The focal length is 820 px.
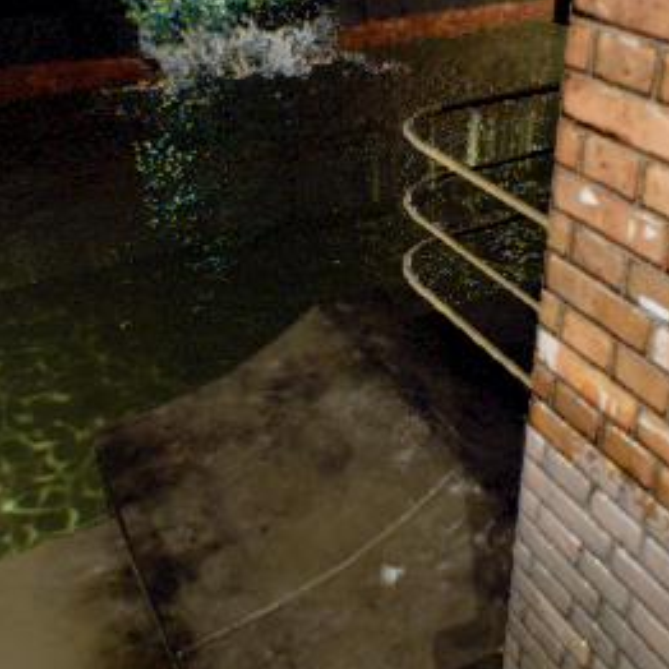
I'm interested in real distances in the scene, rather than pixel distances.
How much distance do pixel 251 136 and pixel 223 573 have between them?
12.1 metres

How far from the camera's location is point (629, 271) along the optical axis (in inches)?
57.0

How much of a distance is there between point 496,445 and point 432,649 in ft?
2.94

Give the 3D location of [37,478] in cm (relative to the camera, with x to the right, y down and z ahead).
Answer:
(-401, 194, 1174)

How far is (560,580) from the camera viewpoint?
1987 mm

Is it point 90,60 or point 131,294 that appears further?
point 131,294

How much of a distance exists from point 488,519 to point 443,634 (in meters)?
0.46

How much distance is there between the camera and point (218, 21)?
44.0ft

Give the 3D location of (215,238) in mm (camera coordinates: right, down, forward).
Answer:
(-2113, -1799, 15150)

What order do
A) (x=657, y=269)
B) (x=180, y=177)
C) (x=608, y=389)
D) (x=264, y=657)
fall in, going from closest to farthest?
(x=657, y=269) < (x=608, y=389) < (x=264, y=657) < (x=180, y=177)

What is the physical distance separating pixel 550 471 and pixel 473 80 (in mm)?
15121

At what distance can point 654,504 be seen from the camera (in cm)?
157

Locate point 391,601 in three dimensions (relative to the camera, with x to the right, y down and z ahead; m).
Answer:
(0.23, 1.01, 3.18)

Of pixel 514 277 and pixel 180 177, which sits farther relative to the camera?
pixel 514 277

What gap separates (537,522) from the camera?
2.01 m

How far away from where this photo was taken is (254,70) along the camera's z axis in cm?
1400

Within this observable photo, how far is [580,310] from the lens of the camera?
1609mm

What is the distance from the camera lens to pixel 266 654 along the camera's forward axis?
10.3ft

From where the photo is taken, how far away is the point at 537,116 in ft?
55.7

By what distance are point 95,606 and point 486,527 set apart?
1.75m

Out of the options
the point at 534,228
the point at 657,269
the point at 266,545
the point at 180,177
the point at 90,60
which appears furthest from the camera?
the point at 534,228

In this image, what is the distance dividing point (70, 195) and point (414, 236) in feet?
20.9

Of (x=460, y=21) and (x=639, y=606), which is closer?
(x=639, y=606)
